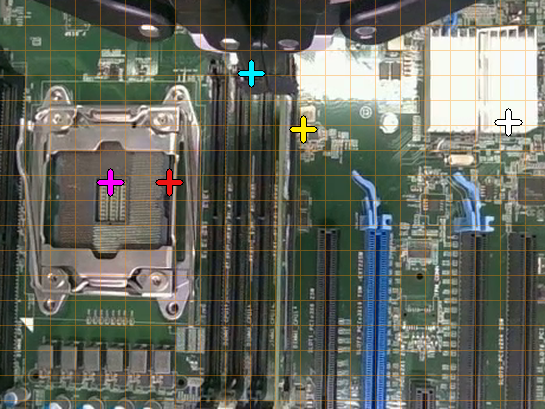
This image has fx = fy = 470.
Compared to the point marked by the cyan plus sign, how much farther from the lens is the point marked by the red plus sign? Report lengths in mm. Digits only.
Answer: 70
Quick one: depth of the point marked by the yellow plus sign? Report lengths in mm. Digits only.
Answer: 208
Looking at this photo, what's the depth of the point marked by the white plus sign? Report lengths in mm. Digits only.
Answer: 192
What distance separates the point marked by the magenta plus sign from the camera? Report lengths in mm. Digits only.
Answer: 211
